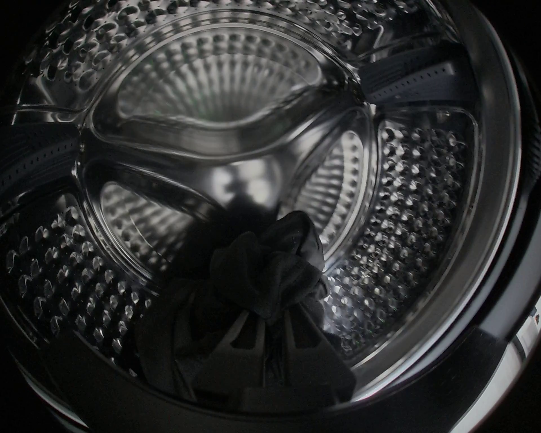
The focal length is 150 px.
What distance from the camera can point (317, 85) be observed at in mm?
167

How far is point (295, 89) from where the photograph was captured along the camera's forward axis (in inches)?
6.29

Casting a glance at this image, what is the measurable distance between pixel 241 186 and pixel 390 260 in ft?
0.899

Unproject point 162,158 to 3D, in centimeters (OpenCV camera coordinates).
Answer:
(-12.3, -6.7, 13.9)

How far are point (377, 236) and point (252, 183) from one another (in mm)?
257

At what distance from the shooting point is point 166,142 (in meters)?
0.134

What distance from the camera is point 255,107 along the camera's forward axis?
0.484 feet

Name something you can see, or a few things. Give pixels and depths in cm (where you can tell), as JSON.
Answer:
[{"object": "bunched dark garment", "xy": [271, 271]}, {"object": "steel drum", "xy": [237, 106], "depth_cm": 14.3}]

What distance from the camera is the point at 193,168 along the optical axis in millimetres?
149

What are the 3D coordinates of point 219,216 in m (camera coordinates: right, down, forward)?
(-0.062, 0.000, 0.177)

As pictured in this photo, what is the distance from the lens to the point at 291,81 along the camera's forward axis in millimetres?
156

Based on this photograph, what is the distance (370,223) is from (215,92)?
34.2 cm

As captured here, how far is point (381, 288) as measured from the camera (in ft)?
0.664

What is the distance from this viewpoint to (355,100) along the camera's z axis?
0.183 metres

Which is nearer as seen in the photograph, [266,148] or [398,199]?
[266,148]

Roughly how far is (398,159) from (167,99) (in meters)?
0.355

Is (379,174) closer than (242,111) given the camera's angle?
No

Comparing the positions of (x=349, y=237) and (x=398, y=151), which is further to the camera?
(x=349, y=237)
